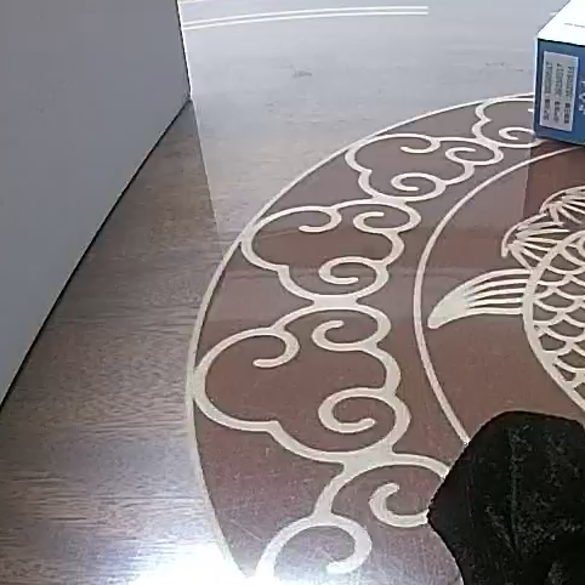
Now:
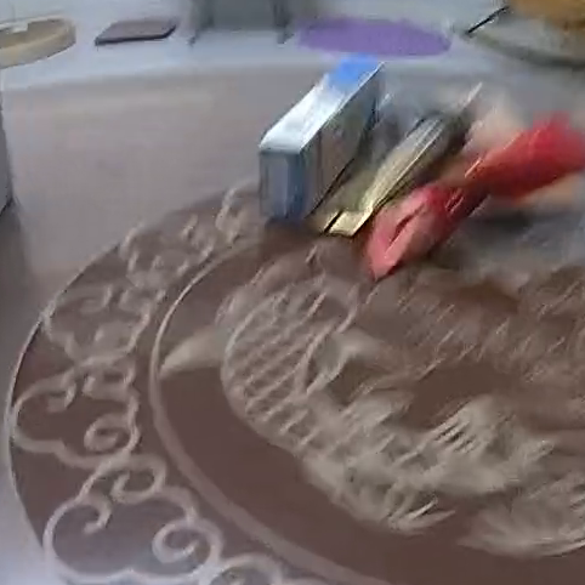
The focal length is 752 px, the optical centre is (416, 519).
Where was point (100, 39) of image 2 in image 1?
out of view
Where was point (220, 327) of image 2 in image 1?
[508, 267]
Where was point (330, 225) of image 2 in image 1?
out of view
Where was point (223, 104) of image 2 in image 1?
[445, 19]
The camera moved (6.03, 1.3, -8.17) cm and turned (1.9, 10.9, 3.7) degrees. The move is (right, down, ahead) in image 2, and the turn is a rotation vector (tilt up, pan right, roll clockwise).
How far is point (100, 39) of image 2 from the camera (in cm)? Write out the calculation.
In image 1: out of view, so can't triangulate
Depth by eye ~ 201.7 cm
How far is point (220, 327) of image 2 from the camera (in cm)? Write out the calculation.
In image 1: (508, 267)
Lens distortion: too large to triangulate
Depth by eye ~ 28.3 cm
